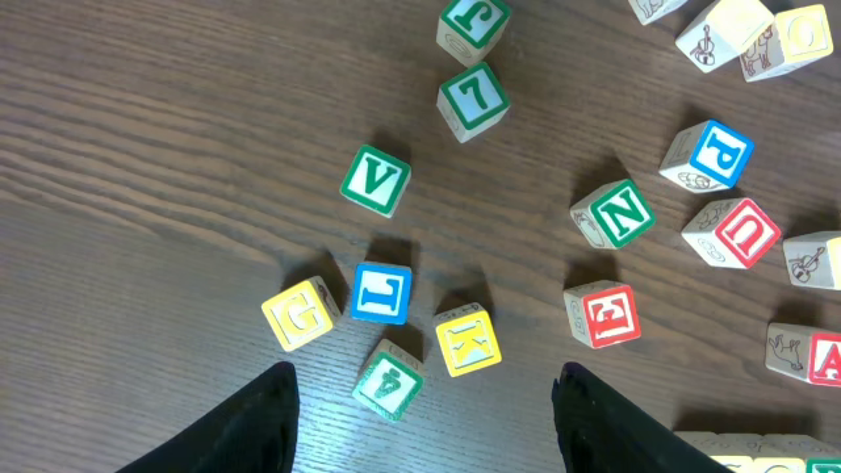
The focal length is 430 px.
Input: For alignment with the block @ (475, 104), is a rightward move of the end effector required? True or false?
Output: true
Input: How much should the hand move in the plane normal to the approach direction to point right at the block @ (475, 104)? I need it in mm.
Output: The in-plane displacement from the gripper axis to the block @ (475, 104) amounts to 29 mm right and 34 mm up.
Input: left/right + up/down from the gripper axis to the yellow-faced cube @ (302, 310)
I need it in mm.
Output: Shift 65 mm left and 66 mm down.
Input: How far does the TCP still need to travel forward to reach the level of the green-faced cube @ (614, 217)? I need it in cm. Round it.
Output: 15 cm ahead.
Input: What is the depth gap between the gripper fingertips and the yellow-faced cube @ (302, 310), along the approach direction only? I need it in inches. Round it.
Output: It's 5 in.
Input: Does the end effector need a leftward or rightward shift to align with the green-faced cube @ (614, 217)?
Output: Hmm, right.
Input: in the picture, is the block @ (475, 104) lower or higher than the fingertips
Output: In the picture, the block @ (475, 104) appears higher than the fingertips.
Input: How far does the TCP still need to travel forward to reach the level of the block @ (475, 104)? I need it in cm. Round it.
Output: 17 cm ahead.
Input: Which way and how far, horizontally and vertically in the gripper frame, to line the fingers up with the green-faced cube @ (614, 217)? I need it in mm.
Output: The gripper should go 107 mm right and 22 mm down.
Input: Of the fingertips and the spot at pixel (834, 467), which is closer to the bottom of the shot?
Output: The spot at pixel (834, 467) is closer to the bottom edge than the fingertips.
